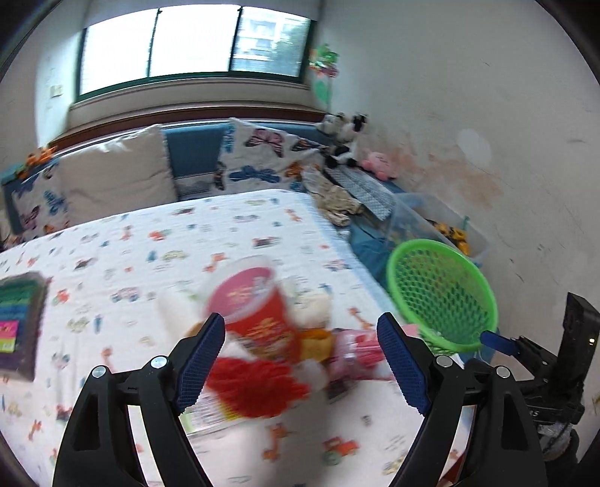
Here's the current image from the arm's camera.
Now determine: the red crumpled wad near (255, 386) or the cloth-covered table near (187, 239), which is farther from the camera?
cloth-covered table
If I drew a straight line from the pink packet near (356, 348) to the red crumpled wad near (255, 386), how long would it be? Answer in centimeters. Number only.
14.3
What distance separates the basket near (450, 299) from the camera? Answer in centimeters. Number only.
48.4
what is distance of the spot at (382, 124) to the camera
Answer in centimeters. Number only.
115.6
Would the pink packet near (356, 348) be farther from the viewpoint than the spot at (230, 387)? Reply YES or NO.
YES
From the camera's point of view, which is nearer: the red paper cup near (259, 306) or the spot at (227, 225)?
red paper cup near (259, 306)
